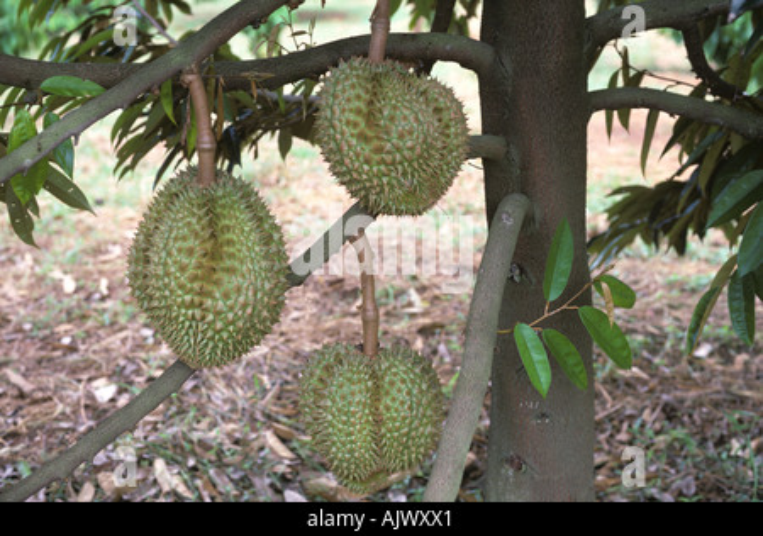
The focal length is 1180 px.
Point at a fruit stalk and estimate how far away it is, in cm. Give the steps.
Position in the image: (367, 294)
Opposite edges: (362, 229), (372, 358)
Size in the image = √((372 − 362)² + (358 − 229)²) = 129 px
Actual size ≈ 18.3 cm
Distance = focal length × actual size / size in the image = 1180 × 18.3 / 129 = 167.4 cm
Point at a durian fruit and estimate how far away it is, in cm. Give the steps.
Position in the image: (209, 268)
Opposite edges: (195, 168), (219, 365)
Size in the image = √((219 − 195)² + (365 − 168)²) = 198 px
Actual size ≈ 24.2 cm
Distance = focal length × actual size / size in the image = 1180 × 24.2 / 198 = 144.2 cm
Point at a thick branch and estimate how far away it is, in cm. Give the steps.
Position in the image: (478, 350)
Opposite edges: (441, 499), (516, 194)
Size in the image = √((516 − 441)² + (499 − 194)²) = 314 px
Actual size ≈ 37.3 cm
Distance = focal length × actual size / size in the image = 1180 × 37.3 / 314 = 140.2 cm
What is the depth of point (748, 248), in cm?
150.6
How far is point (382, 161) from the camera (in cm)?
146.1
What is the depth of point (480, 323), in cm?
142.8
